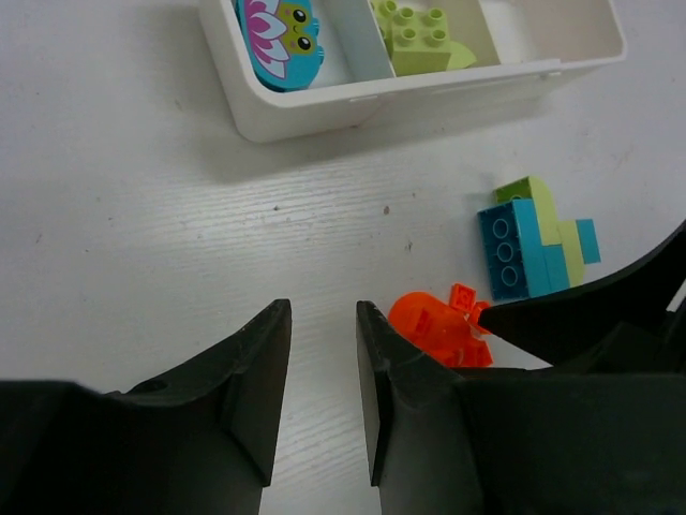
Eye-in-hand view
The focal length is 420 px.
### Give me the depth of the spot at pixel (x=433, y=162). No need to be exact.
About 28 centimeters from the camera.

### distance from camera to the spot at pixel (x=384, y=57)? No need to be exact.
Estimated at 22 centimeters.

### Next: the spot at pixel (x=287, y=261) or the spot at pixel (x=74, y=349), which is closer to the camera?
I'd say the spot at pixel (x=74, y=349).

### Work out how far the spot at pixel (x=453, y=334) is from the camera's viewpoint. No need to be exact.
25 centimeters.

### Please tell me the depth of the spot at pixel (x=145, y=132) as seen from the camera. No need to be exact.
Somewhere near 21 centimeters.

### What distance separates the spot at pixel (x=294, y=266) from the camera? No need to be exact.
The depth is 23 centimeters.

